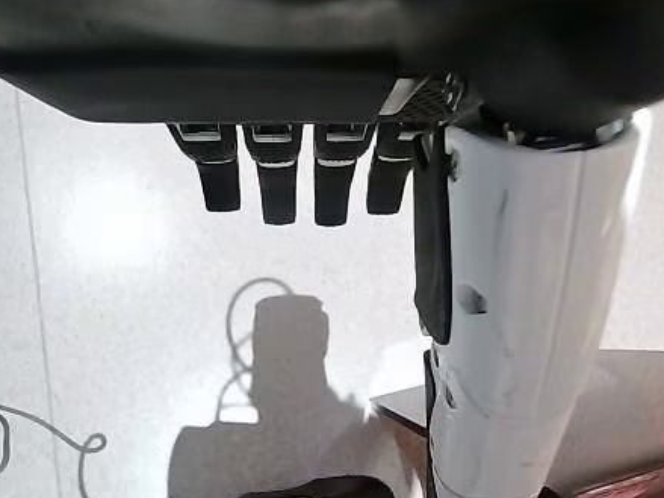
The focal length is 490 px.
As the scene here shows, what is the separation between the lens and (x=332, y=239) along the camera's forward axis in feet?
2.110

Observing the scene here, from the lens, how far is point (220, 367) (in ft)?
1.894

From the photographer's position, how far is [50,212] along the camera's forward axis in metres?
0.610

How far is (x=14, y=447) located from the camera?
52.6cm

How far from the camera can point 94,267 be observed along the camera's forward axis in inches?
23.46

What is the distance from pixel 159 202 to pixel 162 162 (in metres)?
0.057

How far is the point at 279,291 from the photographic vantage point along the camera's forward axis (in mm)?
614

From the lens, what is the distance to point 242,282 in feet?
2.008

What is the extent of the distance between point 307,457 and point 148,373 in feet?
0.684

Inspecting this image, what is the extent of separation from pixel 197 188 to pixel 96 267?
16.0 cm

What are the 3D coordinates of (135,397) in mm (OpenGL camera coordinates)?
(-227, -171, -556)

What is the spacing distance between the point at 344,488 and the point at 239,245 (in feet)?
1.016

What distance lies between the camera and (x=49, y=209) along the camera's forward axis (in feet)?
2.004

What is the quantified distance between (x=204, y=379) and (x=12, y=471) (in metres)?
0.224

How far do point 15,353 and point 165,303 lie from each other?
0.177m

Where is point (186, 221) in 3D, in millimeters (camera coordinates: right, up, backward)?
(-188, 35, -628)

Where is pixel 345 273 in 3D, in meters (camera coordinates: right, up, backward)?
(0.017, -0.031, -0.631)

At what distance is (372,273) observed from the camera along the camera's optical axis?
2.083 ft
